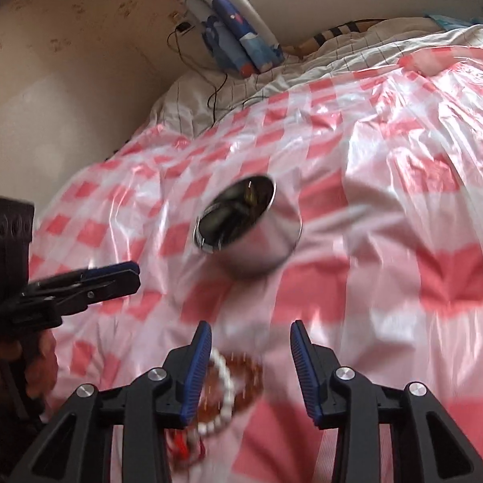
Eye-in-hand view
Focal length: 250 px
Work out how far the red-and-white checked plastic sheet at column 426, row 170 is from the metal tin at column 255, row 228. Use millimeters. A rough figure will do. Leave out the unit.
166

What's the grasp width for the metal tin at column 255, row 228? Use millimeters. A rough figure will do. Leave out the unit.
85

